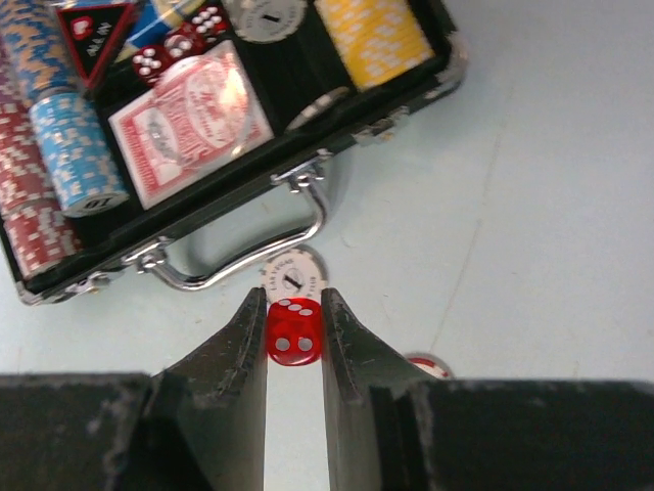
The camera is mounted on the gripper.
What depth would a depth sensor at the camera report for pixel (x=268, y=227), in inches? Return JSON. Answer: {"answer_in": 10.5}
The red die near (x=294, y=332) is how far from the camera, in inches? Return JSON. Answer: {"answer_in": 5.3}
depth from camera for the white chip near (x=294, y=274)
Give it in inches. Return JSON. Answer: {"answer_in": 10.3}
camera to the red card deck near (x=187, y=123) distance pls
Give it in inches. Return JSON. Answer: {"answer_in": 9.7}
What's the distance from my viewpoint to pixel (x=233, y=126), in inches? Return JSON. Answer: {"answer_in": 9.5}
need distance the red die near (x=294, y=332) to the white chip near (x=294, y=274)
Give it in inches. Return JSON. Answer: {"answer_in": 5.0}
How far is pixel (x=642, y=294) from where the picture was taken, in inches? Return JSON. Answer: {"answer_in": 8.7}
